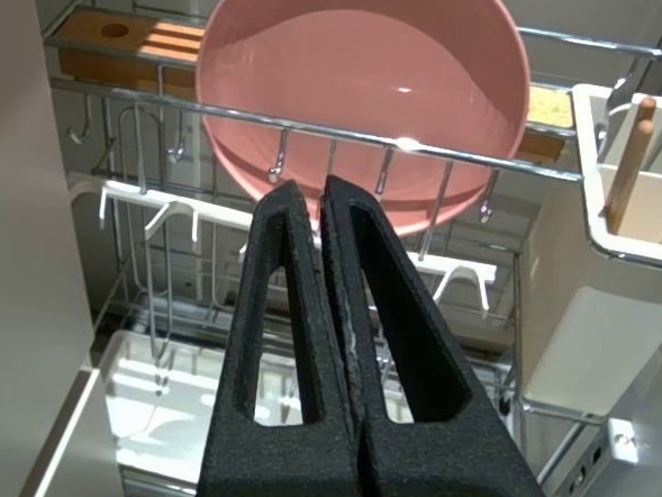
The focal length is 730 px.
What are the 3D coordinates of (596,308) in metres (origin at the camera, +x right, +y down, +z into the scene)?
(0.157, 0.036, 0.458)

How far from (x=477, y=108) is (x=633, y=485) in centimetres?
29.4

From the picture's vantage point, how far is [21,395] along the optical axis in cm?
39.3

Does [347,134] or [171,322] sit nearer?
[347,134]

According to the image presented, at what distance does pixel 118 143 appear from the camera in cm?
52.5

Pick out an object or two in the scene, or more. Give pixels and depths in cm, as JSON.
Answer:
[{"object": "white utensil cup", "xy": [643, 198], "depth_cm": 44.6}]

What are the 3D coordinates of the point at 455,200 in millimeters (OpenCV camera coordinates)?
(79, -31, 486)

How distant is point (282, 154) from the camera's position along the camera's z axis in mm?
483

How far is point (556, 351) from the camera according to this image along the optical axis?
0.49 meters

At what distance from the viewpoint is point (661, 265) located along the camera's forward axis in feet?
1.31

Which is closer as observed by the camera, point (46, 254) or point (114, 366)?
point (46, 254)

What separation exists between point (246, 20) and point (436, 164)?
149mm

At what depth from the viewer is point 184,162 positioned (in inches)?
20.60

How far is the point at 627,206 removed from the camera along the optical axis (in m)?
0.44

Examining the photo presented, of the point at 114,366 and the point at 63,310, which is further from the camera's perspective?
the point at 114,366

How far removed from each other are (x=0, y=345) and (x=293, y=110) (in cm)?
23.8

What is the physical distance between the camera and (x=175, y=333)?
2.677 ft

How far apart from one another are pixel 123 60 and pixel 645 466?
0.46 metres
